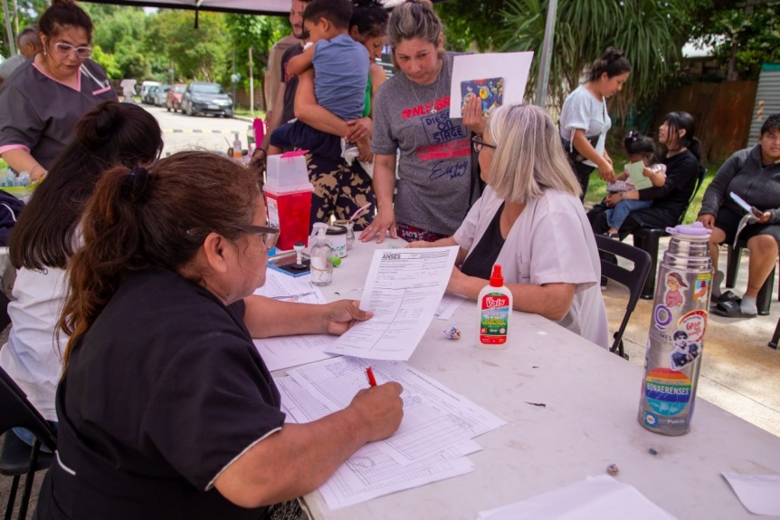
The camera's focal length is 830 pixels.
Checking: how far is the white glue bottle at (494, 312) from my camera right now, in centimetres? About 150.3 cm from the camera.
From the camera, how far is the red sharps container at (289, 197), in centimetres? It's 214.6 cm away.
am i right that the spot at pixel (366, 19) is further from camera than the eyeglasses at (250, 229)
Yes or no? yes
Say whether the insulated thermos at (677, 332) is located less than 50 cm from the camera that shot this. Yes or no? no
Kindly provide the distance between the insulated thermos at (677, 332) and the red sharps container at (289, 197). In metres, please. About 1.211 m, straight-line.
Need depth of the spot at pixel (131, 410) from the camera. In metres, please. About 1.070 m.
